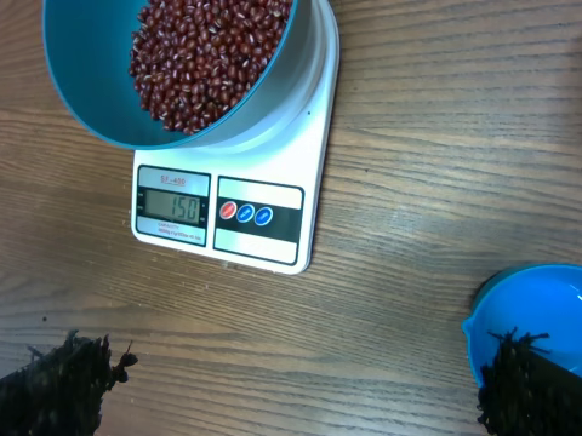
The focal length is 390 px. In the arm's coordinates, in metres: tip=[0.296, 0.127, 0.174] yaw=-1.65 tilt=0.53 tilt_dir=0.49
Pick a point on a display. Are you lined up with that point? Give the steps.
Display: at (173, 208)
Going straight down, the gripper lands at: (384, 271)
Offset right in the image ≈ -0.162 m
Offset up in the image ≈ 0.043 m
Image right, in the arm's axes = (cos(yaw), sin(yaw)) = (cos(-1.65), sin(-1.65)) = (-0.079, -0.997)
Image up, in the arm's axes = (-sin(yaw), cos(yaw)) = (0.997, -0.079)
Move = offset right × image right + offset up × image up = -0.162 × (-0.079, -0.997) + 0.043 × (0.997, -0.079) = (0.056, 0.158) m
New position = tip + move = (0.296, 0.127) + (0.056, 0.158) = (0.352, 0.285) m
Distance to move = √(0.056² + 0.158²) = 0.168 m
Lined up (within 0.02 m)? 0.168 ≥ 0.02, so no
